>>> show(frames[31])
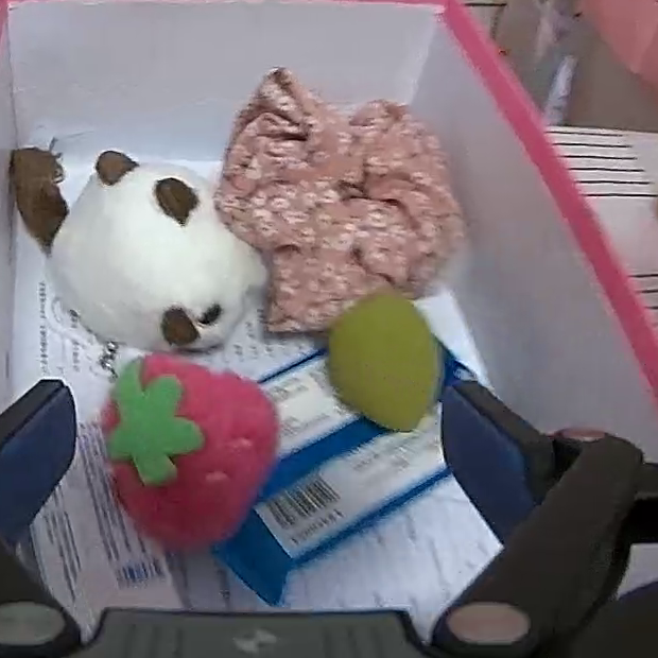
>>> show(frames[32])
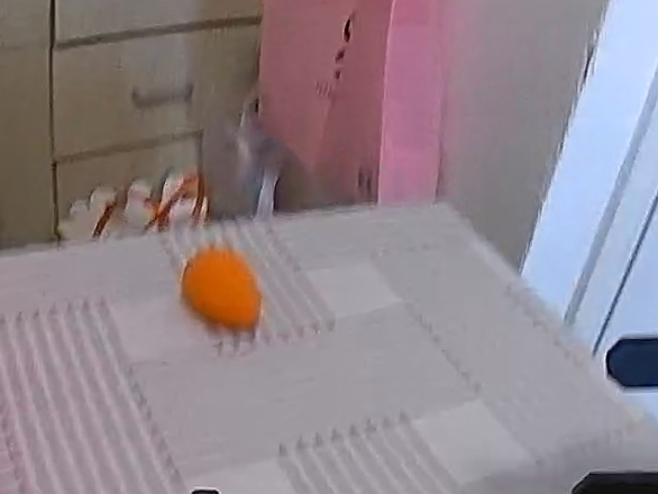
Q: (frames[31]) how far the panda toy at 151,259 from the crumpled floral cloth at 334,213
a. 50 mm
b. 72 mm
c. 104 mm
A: b.
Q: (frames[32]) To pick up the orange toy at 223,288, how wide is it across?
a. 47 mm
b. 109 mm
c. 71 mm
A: a.
